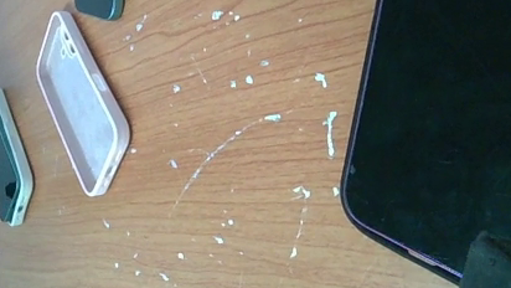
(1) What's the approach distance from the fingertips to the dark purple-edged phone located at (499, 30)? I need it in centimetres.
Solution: approx. 6.9 cm
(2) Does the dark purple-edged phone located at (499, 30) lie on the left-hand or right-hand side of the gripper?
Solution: right
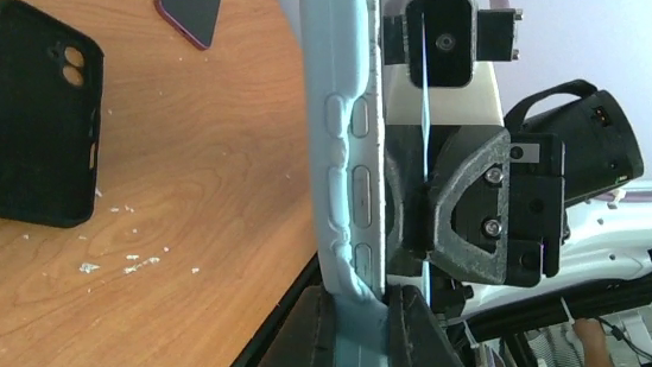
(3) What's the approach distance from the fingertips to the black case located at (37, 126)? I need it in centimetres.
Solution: approx. 19.7 cm
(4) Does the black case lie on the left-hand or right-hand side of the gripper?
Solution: left
